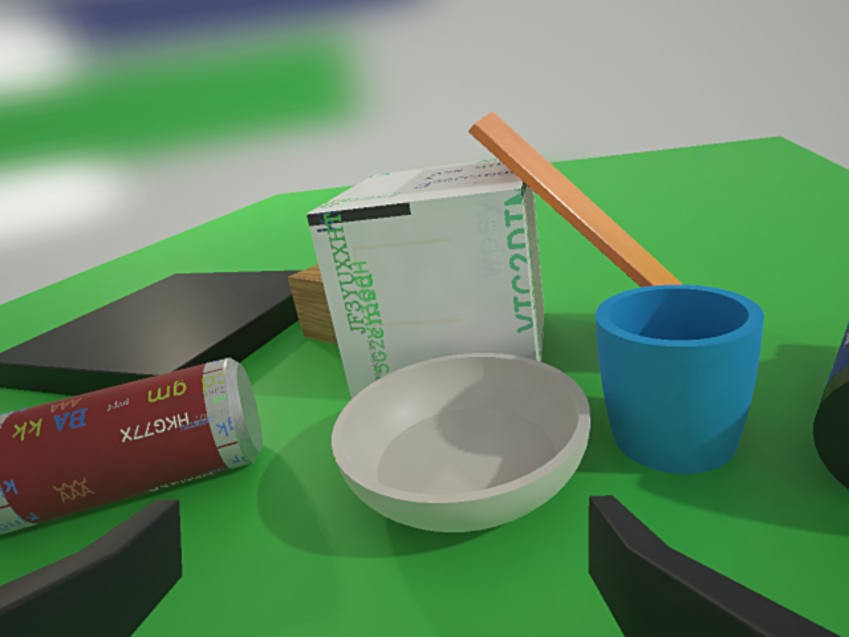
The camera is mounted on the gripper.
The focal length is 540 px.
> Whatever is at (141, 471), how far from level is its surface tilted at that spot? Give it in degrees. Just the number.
82
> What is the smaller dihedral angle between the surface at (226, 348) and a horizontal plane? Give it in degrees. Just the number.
89
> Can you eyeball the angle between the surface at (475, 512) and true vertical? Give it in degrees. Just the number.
10
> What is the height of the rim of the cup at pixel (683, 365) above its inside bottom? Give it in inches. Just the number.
2.0
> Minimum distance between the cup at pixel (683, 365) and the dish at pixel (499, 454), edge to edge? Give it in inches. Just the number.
0.4
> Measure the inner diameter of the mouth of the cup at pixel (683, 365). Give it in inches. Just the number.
2.0
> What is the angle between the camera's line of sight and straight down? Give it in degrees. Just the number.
68
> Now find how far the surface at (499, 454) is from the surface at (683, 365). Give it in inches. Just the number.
3.4
